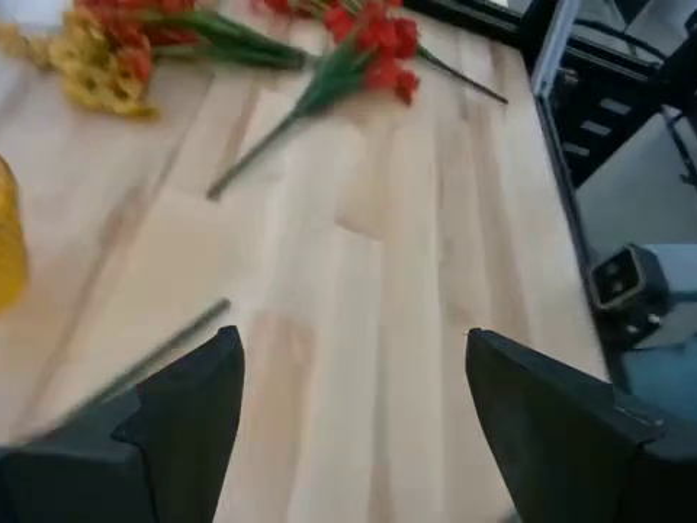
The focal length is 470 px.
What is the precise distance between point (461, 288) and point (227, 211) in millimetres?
190

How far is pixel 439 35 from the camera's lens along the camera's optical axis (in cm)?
62.8

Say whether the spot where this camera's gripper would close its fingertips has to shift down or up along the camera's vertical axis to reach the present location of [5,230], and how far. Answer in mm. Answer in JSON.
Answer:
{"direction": "up", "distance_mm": 36}

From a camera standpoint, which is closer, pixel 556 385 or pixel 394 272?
pixel 556 385

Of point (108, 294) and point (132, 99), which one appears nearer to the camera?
point (108, 294)

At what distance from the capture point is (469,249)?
407mm

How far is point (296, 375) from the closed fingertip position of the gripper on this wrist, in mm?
190

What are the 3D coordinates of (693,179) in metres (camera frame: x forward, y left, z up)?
(2.699, -1.884, 0.449)

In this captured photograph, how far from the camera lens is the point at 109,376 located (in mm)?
251

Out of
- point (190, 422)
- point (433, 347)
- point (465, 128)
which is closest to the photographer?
point (190, 422)

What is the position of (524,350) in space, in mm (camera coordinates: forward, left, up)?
(95, -35, -18)

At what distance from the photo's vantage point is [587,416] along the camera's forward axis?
0.226ft

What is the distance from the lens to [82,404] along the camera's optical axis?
23.8 cm

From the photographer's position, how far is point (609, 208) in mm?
2245

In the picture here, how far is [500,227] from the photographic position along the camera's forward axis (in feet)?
1.435

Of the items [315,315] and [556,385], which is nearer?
[556,385]

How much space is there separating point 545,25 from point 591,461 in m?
0.701

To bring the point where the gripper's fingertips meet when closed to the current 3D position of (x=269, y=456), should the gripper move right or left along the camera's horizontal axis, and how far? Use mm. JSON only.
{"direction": "left", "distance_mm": 46}

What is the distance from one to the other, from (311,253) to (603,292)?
244mm

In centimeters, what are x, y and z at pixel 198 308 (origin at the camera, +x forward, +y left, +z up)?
(29.2, 9.6, -3.0)

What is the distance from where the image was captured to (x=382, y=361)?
0.316 metres

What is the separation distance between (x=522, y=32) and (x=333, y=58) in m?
0.349

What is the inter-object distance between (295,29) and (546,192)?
32.2cm

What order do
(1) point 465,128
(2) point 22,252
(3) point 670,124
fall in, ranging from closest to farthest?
(2) point 22,252 → (1) point 465,128 → (3) point 670,124

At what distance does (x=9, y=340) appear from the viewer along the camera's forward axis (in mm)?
243

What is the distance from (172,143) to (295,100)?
13.5 cm

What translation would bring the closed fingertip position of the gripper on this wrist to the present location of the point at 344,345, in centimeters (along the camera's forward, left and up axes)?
(20.4, 0.5, -3.5)
